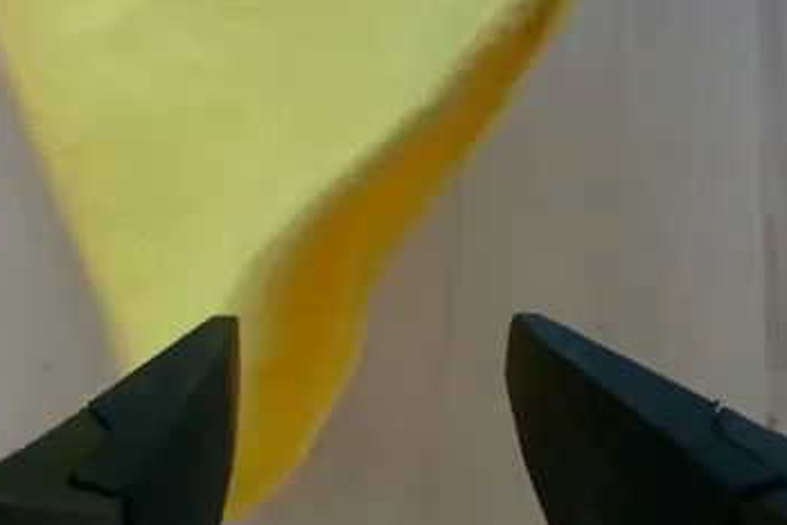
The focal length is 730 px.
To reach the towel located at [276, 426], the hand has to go left.
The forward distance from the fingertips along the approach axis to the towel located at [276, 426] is 7 centimetres.
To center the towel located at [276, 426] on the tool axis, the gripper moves 2 centimetres left and 6 centimetres down.
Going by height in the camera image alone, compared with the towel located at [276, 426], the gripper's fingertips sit higher.
